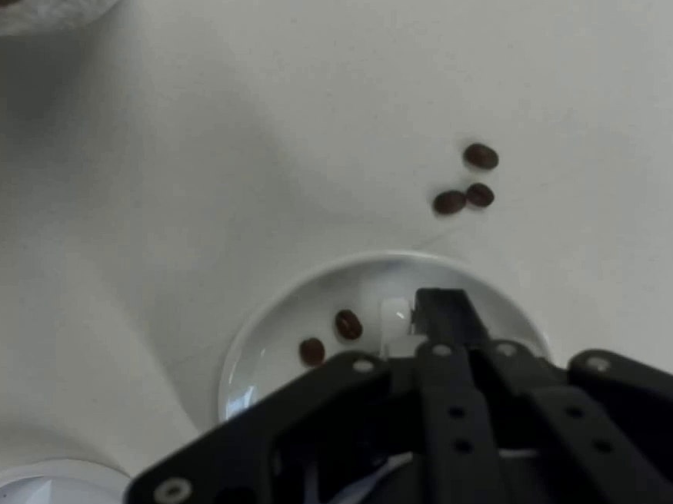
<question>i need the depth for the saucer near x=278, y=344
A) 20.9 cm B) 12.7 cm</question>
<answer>A) 20.9 cm</answer>
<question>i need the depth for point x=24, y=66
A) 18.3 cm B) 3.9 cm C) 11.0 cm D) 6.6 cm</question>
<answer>A) 18.3 cm</answer>
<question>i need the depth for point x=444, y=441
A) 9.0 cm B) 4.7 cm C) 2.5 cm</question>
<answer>A) 9.0 cm</answer>
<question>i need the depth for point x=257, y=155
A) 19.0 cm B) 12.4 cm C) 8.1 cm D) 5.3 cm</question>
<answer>A) 19.0 cm</answer>
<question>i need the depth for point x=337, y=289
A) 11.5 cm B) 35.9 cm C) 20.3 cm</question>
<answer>C) 20.3 cm</answer>
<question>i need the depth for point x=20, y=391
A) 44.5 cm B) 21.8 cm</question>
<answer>B) 21.8 cm</answer>
